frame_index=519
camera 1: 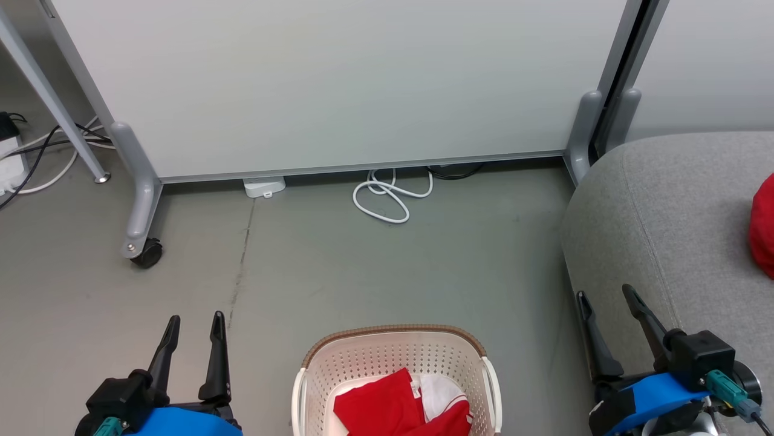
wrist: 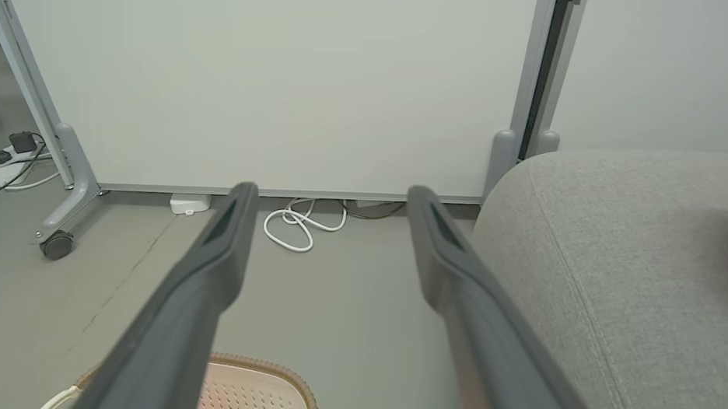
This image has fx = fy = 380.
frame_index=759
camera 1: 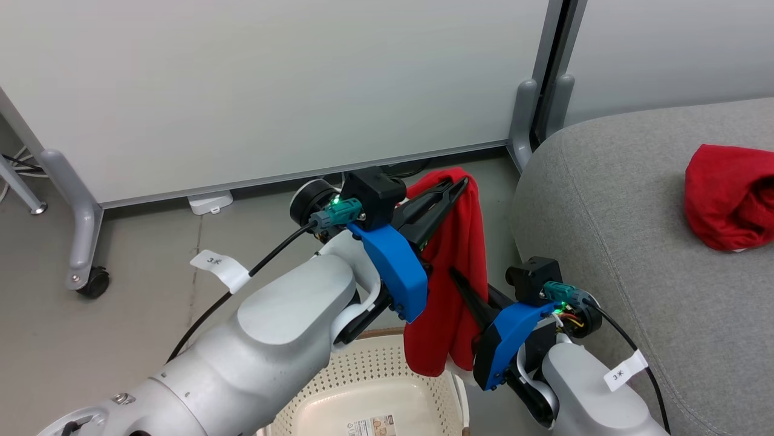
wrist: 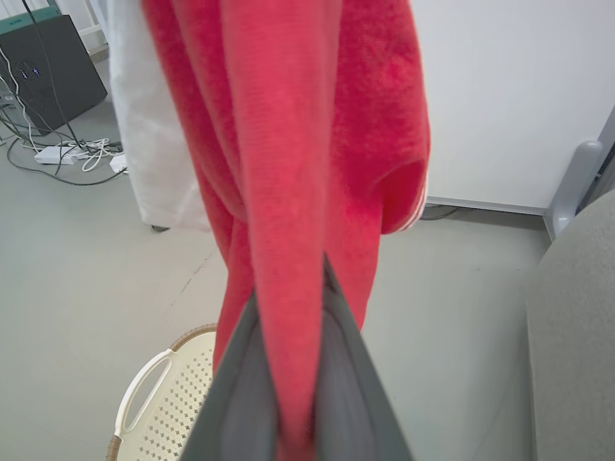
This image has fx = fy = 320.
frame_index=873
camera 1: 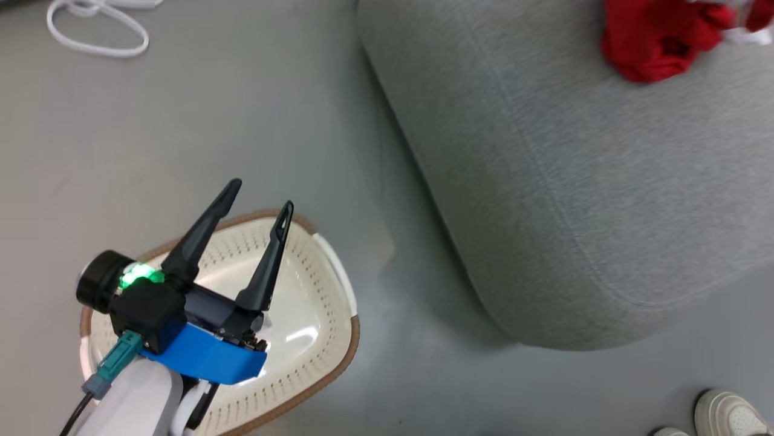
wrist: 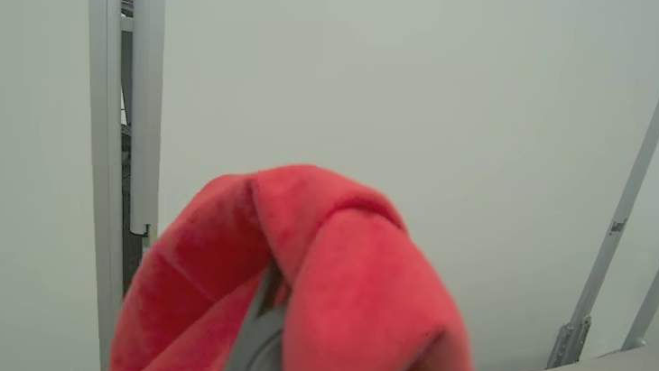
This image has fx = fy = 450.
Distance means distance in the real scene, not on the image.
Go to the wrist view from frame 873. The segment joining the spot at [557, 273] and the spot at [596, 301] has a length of 7 inches.
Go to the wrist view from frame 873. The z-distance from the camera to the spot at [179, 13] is 20 inches.
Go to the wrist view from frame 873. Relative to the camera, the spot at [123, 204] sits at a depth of 22 inches.
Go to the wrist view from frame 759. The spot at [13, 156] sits 54 inches from the camera.
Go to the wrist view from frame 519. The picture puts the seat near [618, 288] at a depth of 12 inches.
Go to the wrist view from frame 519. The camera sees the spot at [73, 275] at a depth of 29 inches.
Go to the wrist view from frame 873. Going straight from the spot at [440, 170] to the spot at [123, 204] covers 20 inches.
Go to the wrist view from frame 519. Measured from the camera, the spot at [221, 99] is 28 inches away.
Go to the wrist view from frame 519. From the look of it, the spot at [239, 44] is 26 inches from the camera.
